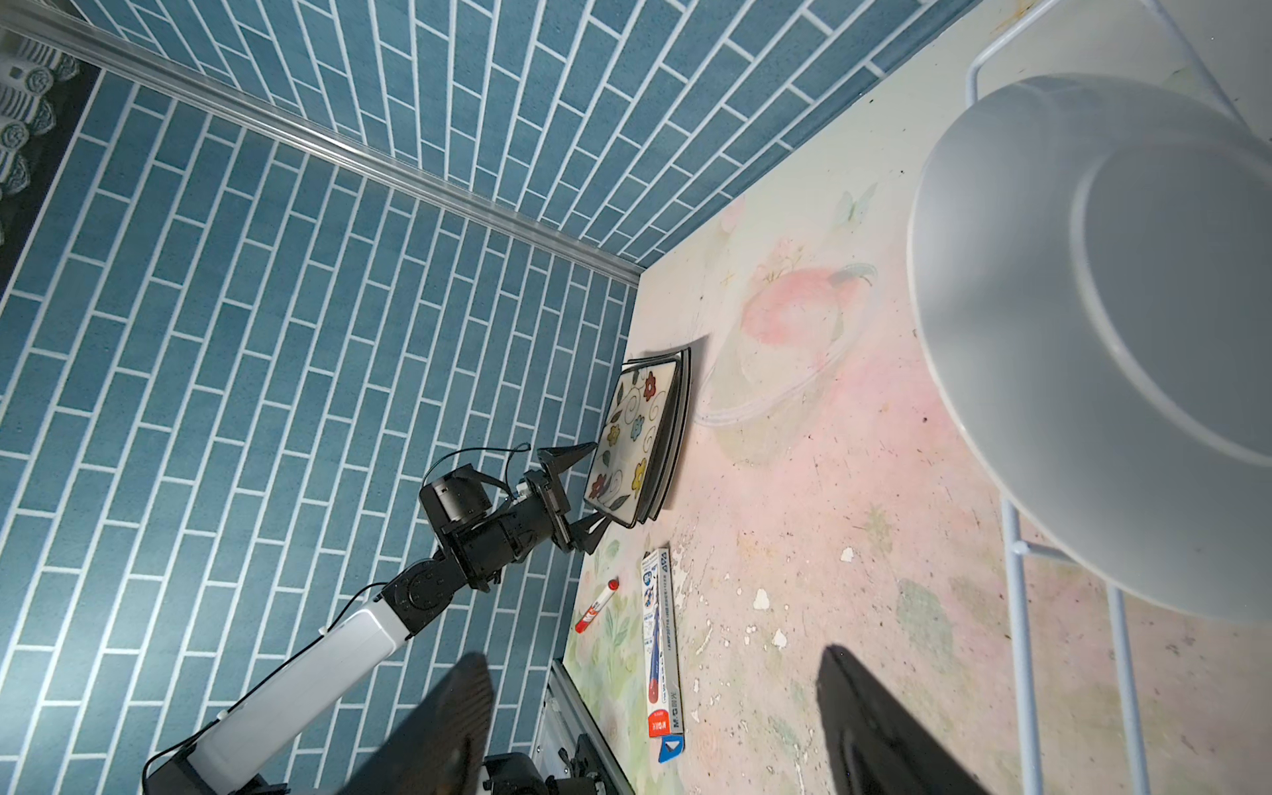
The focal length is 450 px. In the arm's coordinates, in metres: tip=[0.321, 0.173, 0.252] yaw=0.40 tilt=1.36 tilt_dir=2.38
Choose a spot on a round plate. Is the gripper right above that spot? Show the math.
Round plate: at (1102, 330)
Going straight down, the gripper lands at: (1147, 718)
Gap right in the picture ≈ 0.079 m (measured in the arm's xy plane; from this camera angle, the point appears left of the landing spot)
Gap up in the picture ≈ 0.076 m
Picture right, in the arm's axes = (cos(yaw), sin(yaw)) = (cos(0.40), sin(0.40)) = (0.921, 0.389)
Picture up, in the arm's axes = (-sin(yaw), cos(yaw)) = (-0.389, 0.921)
Move = gap right × picture right + gap up × picture up = 0.079 × (0.921, 0.389) + 0.076 × (-0.389, 0.921) = (0.043, 0.101) m
New position = tip + move = (0.321, 0.173) + (0.043, 0.101) = (0.364, 0.274) m
Distance to move = √(0.043² + 0.101²) = 0.110 m
Lined up (within 0.02 m)? 0.110 ≥ 0.02, so no
